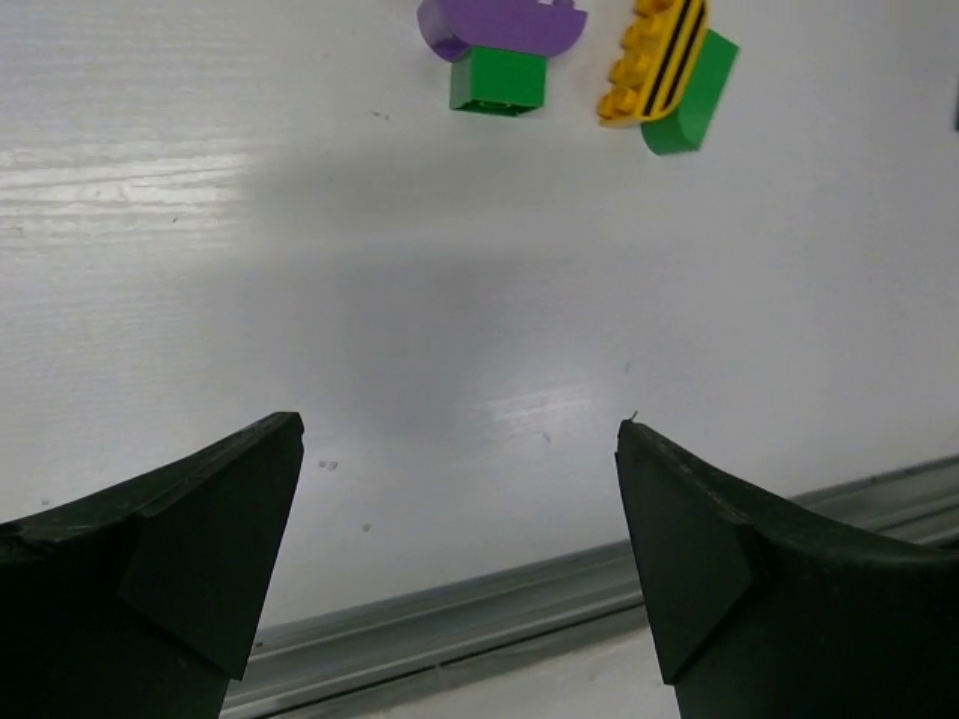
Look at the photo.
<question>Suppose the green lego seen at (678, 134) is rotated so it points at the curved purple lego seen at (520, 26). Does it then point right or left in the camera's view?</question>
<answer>left</answer>
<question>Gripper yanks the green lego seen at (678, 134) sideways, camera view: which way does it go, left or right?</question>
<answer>left</answer>
